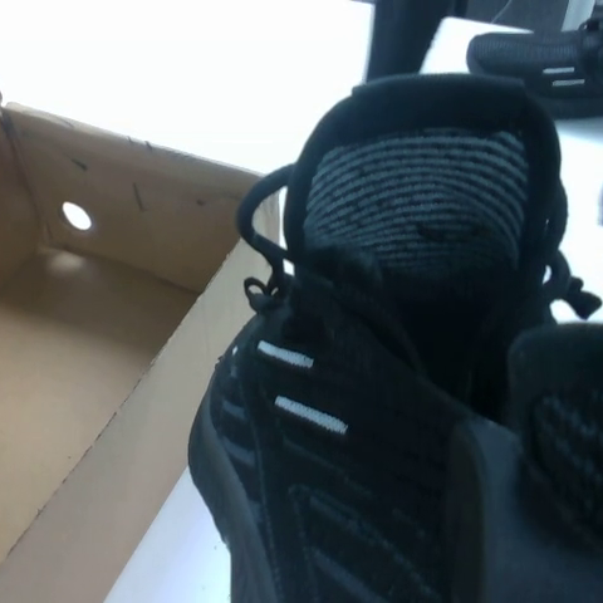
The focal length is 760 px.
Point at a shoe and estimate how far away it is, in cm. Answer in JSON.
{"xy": [594, 69], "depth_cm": 65.4}
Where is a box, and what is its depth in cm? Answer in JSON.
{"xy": [33, 354], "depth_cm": 51.2}
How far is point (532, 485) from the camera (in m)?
0.091
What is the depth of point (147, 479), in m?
0.405
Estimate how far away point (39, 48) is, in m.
0.804
